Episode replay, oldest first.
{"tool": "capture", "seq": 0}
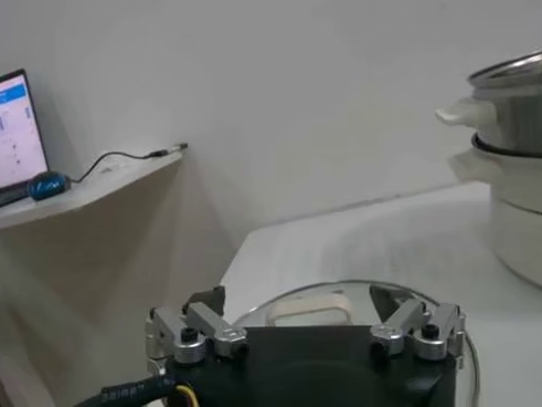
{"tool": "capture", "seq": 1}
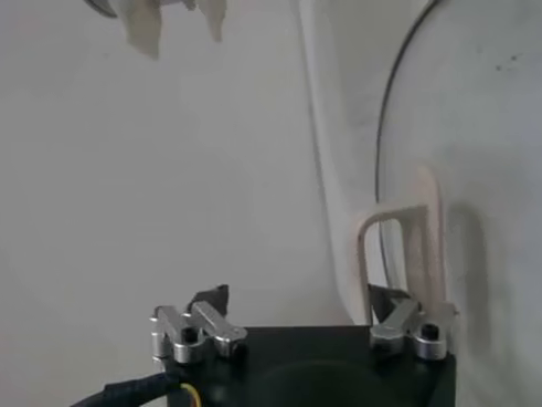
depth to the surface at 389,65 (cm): 27
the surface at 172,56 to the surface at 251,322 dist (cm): 47
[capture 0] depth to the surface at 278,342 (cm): 17
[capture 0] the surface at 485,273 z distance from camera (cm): 42
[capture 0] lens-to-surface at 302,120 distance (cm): 73
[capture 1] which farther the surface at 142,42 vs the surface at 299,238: surface at 299,238
